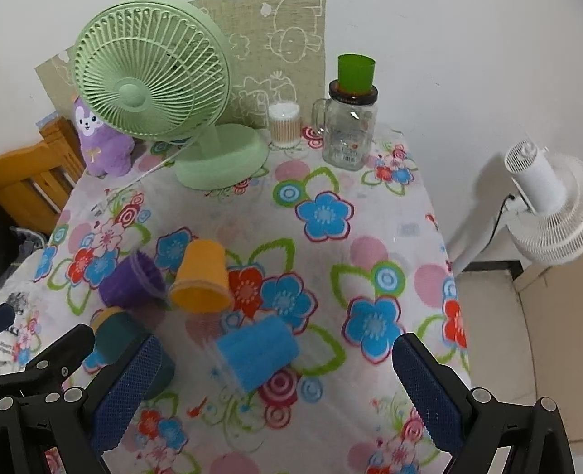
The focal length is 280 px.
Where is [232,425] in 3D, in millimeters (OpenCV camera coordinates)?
(-63, 207, 251)

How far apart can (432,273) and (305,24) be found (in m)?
0.439

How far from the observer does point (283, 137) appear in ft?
1.575

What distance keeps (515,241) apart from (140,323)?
2.580 ft

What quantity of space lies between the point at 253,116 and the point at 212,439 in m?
0.552

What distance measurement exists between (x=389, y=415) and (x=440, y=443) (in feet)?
0.791

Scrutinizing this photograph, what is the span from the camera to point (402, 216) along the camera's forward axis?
0.403 m

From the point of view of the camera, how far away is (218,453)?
0.231 m

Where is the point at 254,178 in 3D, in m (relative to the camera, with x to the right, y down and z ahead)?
(-0.060, -0.098, 0.457)

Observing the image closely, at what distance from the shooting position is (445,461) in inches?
8.16

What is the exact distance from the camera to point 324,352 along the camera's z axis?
0.297 m

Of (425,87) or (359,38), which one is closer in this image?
(359,38)

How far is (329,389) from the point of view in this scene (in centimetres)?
27.4

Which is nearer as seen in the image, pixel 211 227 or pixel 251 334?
pixel 251 334

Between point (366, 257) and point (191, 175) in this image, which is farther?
point (191, 175)

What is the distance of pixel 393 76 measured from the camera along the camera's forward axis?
1.463 feet

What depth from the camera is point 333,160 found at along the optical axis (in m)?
0.453

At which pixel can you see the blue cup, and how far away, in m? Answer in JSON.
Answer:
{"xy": [256, 351], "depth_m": 0.246}
